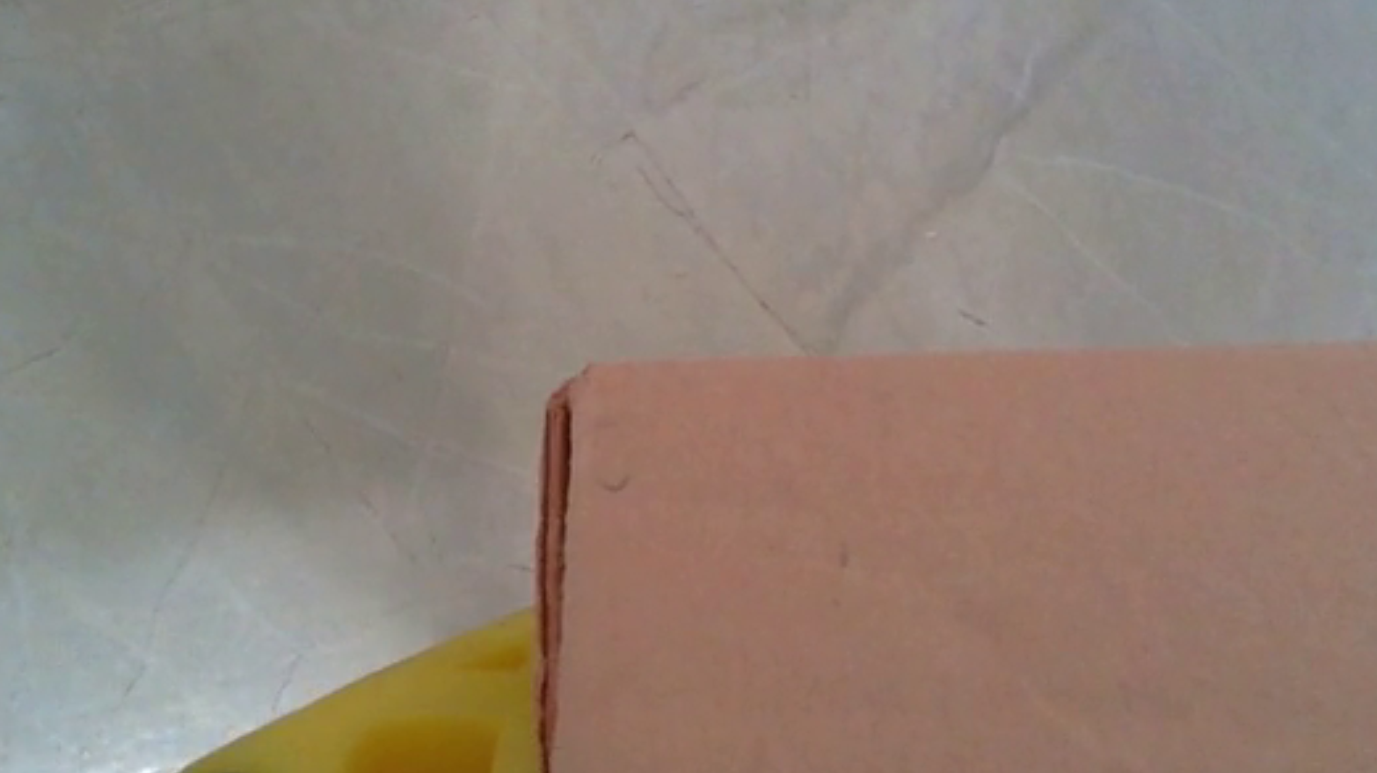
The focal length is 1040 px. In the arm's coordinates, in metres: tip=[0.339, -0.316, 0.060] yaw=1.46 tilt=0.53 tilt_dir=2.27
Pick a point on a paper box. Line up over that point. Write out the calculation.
Paper box: pixel (974, 629)
Spot straight below the gripper: (488, 536)
Offset right in the image ≈ 0.004 m
Offset up in the image ≈ 0.020 m (as if seen from straight overhead; perspective puts the point's pixel below the landing spot)
Image right, in the arm's axes = (cos(yaw), sin(yaw)) = (cos(1.46), sin(1.46)) = (0.111, 0.994)
Image up, in the arm's axes = (-sin(yaw), cos(yaw)) = (-0.994, 0.111)
Move = offset right * image right + offset up * image up = 0.004 * (0.111, 0.994) + 0.020 * (-0.994, 0.111) = (-0.019, 0.006) m
Target = tip + move = (0.339, -0.316) + (-0.019, 0.006) = (0.320, -0.310) m
Distance to move = sqrt((-0.019)^2 + 0.006^2) = 0.01992 m
Already lined up (within 0.02 m)? 0.01992 < 0.02, so yes
